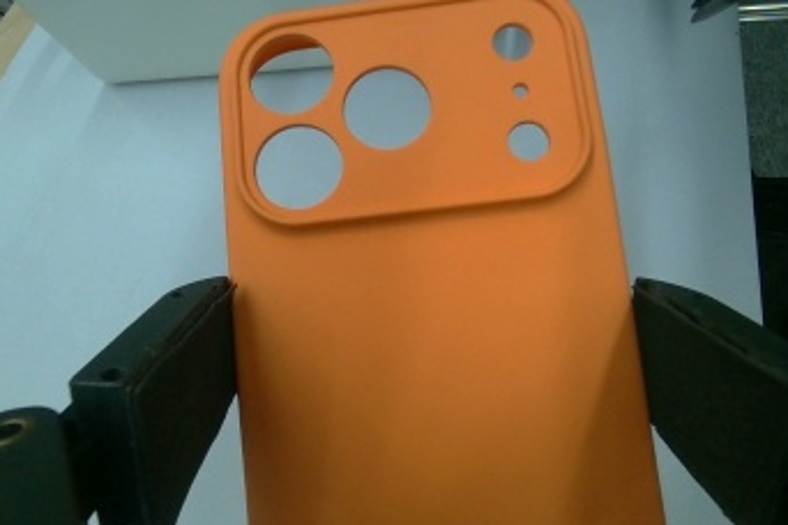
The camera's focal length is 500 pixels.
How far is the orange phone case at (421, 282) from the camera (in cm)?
8.6
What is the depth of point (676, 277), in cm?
19.5
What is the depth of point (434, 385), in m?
0.083
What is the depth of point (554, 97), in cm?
8.6
